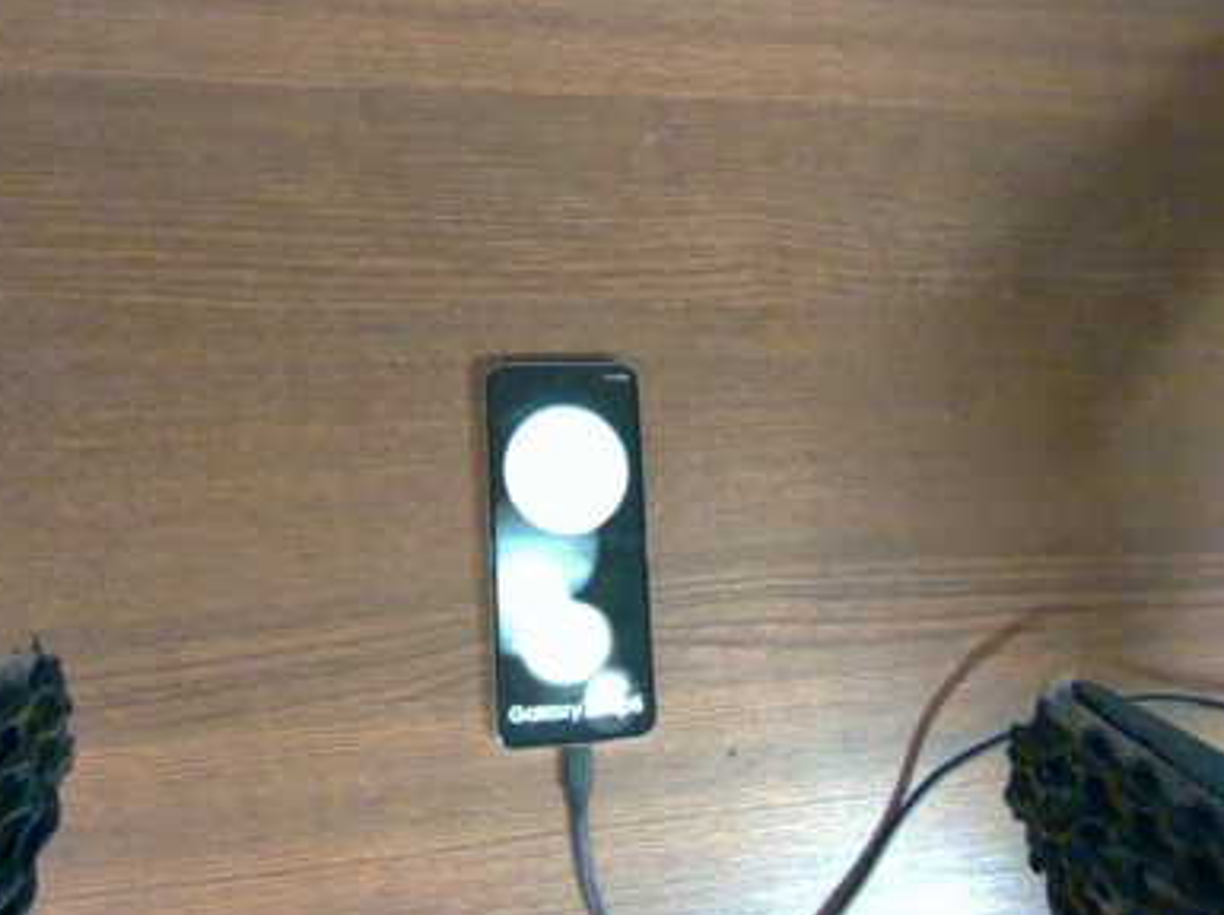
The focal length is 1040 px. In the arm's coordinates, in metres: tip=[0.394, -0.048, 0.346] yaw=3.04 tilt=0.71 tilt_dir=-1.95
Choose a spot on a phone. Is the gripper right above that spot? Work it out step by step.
Phone: pixel (567, 500)
Spot straight below the gripper: (361, 623)
Gap right in the picture ≈ 0.087 m
Gap up in the picture ≈ 0.054 m
Picture right, in the arm's axes = (cos(yaw), sin(yaw)) = (cos(3.04), sin(3.04)) = (-0.995, 0.101)
Picture up, in the arm's axes = (-sin(yaw), cos(yaw)) = (-0.101, -0.995)
Move = gap right * picture right + gap up * picture up = 0.087 * (-0.995, 0.101) + 0.054 * (-0.101, -0.995) = (-0.092, -0.045) m
Target = tip + move = (0.394, -0.048) + (-0.092, -0.045) = (0.302, -0.093) m
Distance to move = sqrt((-0.092)^2 + (-0.045)^2) = 0.102 m
Lined up (within 0.02 m)? 0.102 >= 0.02, so no
